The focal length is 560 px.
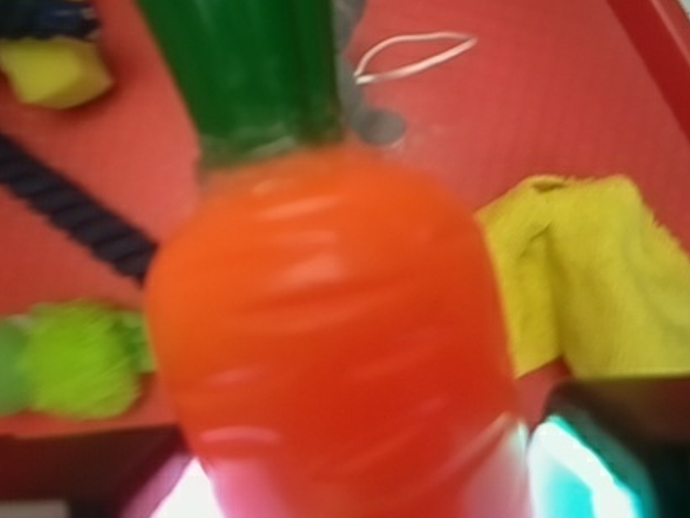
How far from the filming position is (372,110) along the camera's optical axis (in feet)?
0.740

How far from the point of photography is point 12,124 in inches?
8.95

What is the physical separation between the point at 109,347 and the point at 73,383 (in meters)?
0.018

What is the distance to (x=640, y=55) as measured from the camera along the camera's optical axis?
0.225 metres

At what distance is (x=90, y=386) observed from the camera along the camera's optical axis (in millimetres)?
201

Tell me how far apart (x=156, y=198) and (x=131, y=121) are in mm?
33

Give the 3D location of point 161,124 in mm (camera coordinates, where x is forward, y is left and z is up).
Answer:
(227, 74, 54)

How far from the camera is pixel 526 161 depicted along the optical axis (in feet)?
0.740

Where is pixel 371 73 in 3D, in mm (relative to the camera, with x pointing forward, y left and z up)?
(226, -10, 75)

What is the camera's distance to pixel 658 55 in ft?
0.723

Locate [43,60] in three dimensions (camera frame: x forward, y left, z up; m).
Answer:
(0.203, 0.110, 0.072)

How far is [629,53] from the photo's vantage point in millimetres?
226

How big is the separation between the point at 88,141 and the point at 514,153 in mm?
172

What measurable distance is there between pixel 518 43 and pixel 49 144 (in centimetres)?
19.5

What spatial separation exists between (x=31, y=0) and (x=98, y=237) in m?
0.086

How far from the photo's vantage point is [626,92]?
22.5 cm

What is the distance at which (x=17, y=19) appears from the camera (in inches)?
7.55

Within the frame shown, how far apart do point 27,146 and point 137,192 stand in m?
0.049
